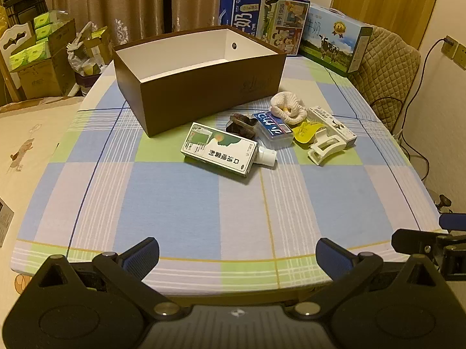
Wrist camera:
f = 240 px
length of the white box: 11.7 cm
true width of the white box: 5.6 cm
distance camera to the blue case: 43.7 cm
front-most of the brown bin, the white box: the white box
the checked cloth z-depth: 35.4 cm
